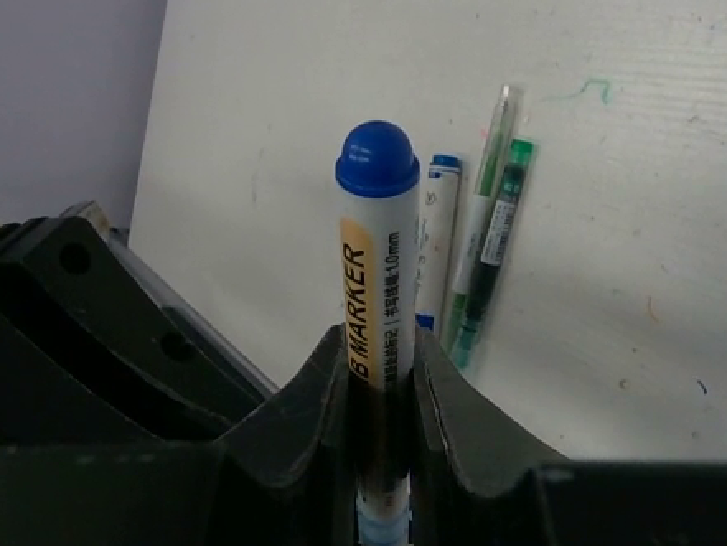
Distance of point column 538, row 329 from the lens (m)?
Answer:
0.285 meters.
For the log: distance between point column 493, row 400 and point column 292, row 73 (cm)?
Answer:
27.4 centimeters.
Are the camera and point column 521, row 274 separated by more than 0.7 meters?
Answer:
No.
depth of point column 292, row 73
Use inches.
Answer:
17.9 inches.
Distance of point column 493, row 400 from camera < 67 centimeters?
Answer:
Yes.
